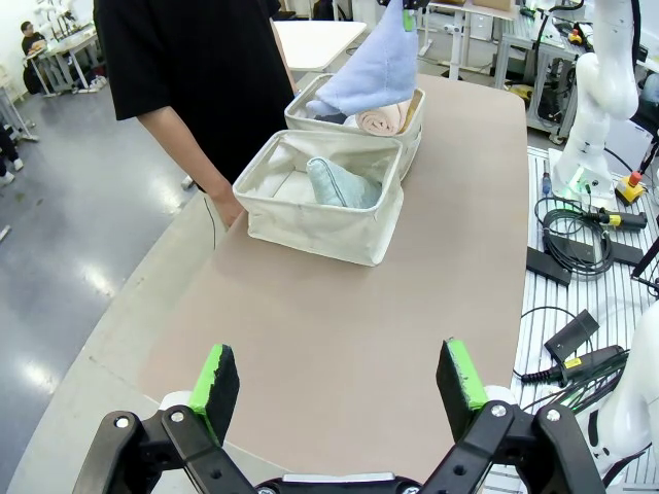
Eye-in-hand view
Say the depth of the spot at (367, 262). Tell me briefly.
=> 68 centimeters, roughly.
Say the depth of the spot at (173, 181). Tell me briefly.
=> 238 centimeters, roughly.
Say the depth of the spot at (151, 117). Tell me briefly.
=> 69 centimeters, roughly.
